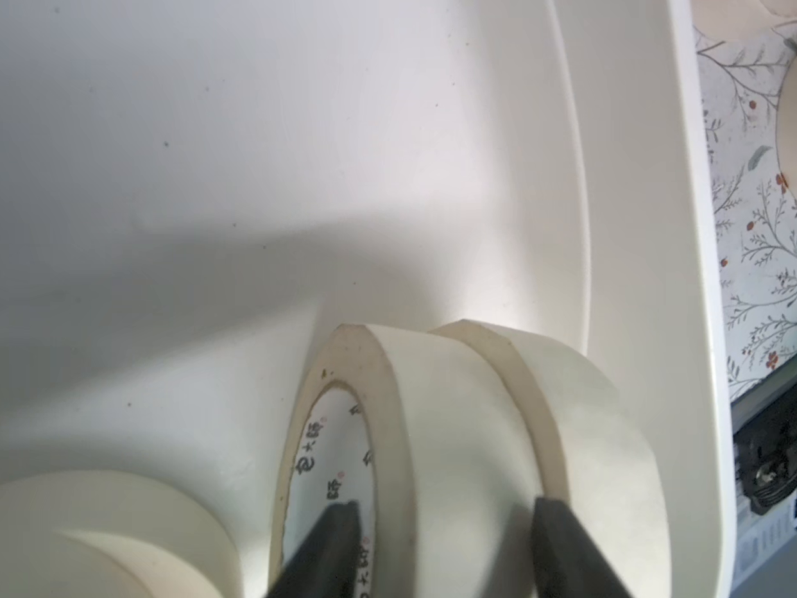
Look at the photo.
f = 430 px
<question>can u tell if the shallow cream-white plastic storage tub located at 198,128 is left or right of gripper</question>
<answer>left</answer>
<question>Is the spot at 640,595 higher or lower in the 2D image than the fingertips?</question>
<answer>lower</answer>
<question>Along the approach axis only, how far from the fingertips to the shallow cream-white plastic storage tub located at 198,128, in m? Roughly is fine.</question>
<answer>0.10 metres</answer>
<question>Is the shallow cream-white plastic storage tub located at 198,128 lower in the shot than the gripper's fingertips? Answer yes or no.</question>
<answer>no</answer>
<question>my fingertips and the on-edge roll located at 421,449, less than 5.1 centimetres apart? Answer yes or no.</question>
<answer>yes</answer>
